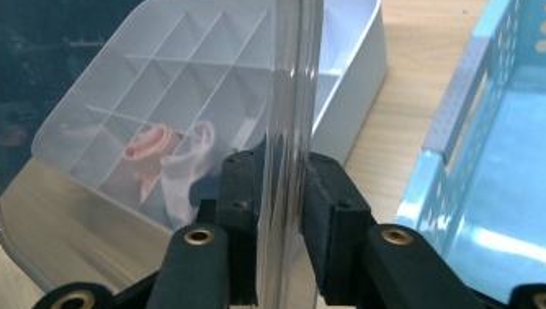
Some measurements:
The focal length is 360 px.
(1) Depth estimate for the surface at (478, 62), please. I need it in mm.
Solution: 199 mm
(2) Would you say the surface at (445, 53) or the surface at (520, 264) is farther from the camera?
Solution: The surface at (445, 53)
(3) What's the camera's distance to the surface at (391, 53), in mm?
Solution: 338 mm
